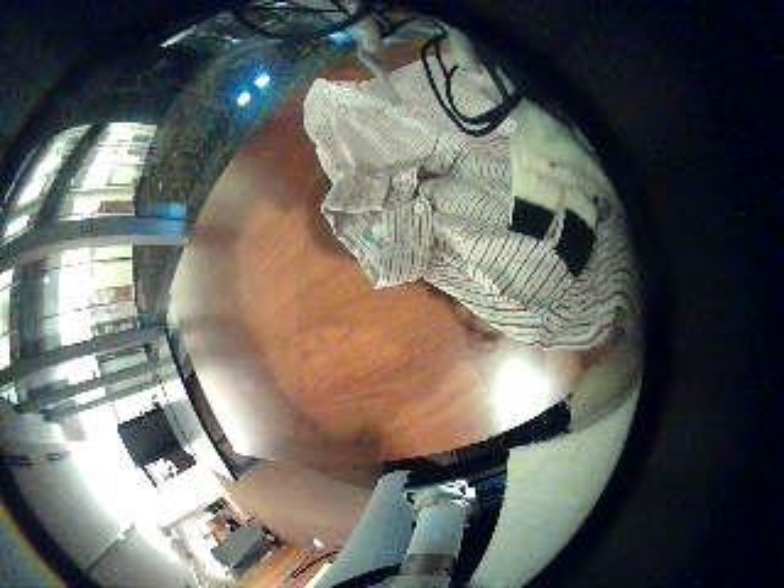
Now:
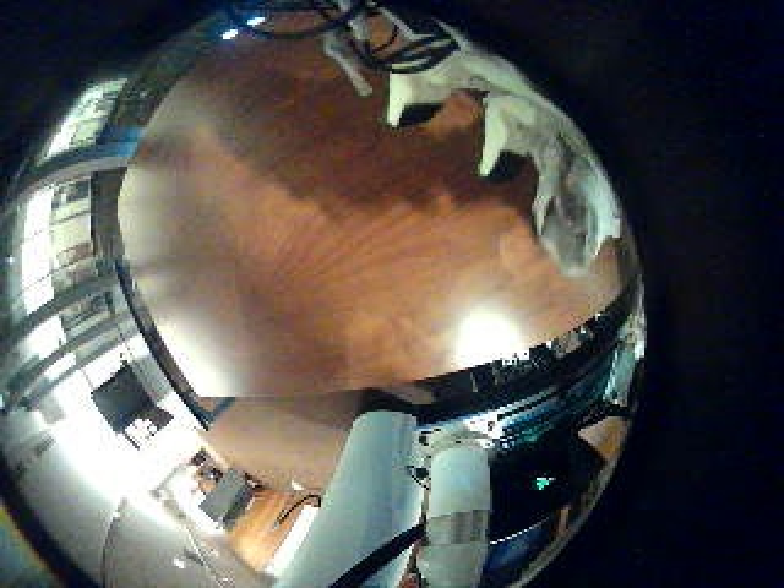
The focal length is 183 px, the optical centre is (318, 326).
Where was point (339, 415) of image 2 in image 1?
[365, 475]
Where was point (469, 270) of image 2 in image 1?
[405, 405]
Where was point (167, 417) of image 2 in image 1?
[192, 461]
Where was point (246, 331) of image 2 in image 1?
[280, 419]
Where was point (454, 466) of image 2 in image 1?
[432, 520]
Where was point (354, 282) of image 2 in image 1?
[341, 405]
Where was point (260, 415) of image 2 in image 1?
[287, 471]
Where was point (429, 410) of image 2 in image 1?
[417, 476]
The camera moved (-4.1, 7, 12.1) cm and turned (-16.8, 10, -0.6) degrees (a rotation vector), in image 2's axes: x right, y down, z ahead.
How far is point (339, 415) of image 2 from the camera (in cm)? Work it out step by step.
Same point in image 1: (365, 475)
Lens distortion: too large to triangulate
Depth by eye: about 132.5 cm
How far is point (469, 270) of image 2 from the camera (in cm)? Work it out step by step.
Same point in image 1: (405, 405)
Lens distortion: too large to triangulate
Depth by eye: about 10.2 cm
